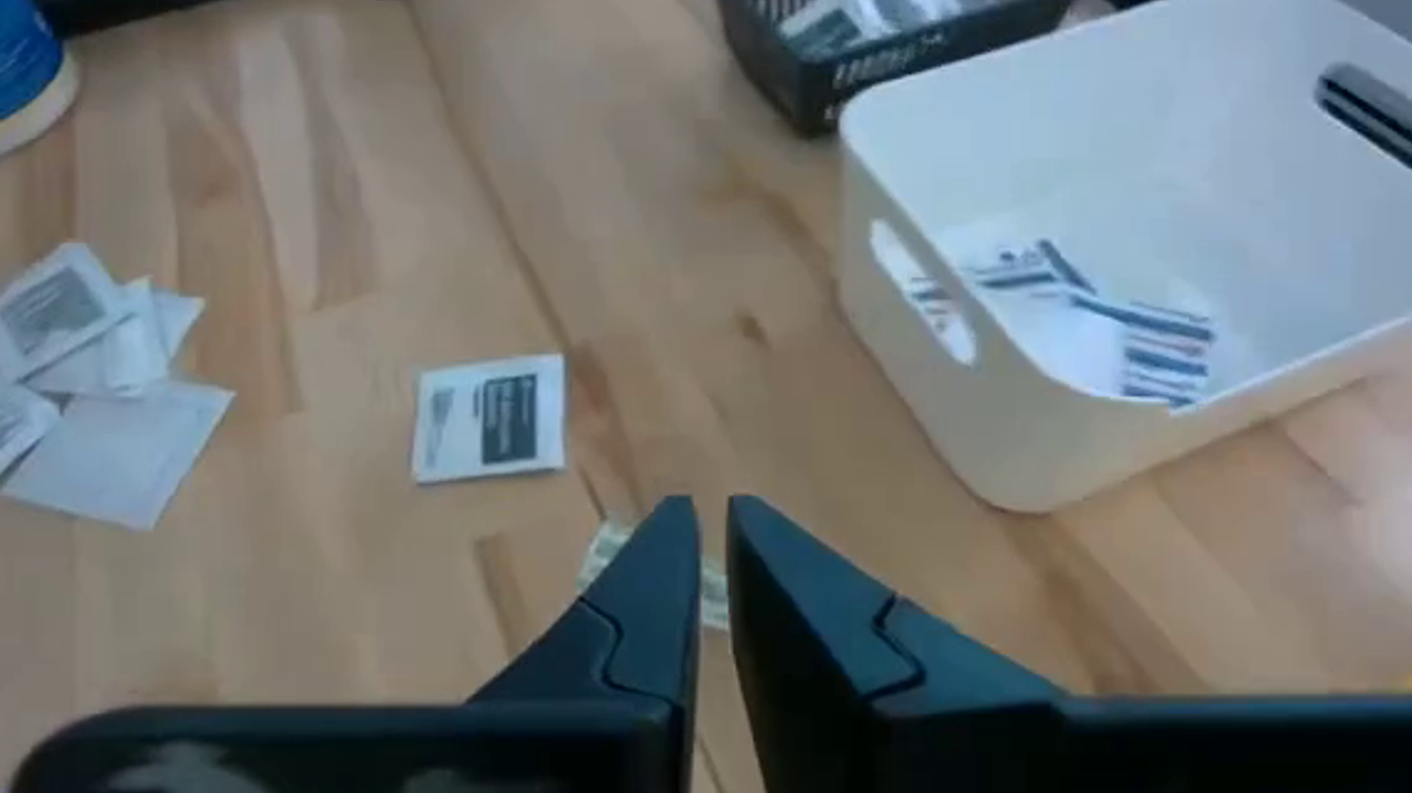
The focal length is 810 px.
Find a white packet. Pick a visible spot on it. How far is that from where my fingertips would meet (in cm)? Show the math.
Where the fingertips would meet: at (729, 539), depth ≈ 10.9 cm
White packet: at (491, 405), depth ≈ 30.3 cm
Forward = object depth - fingertip depth = 30.3 - 10.9 = 19.4 cm
Right of the fingertips ≈ -7.0 cm
Down from the fingertips ≈ -1.7 cm
Distance = √(forward² + right² + down²) = √(19.4² + (-7.0)² + (-1.7)²) = 20.7 cm
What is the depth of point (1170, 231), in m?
0.329
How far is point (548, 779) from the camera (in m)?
0.036
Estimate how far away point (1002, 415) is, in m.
0.231
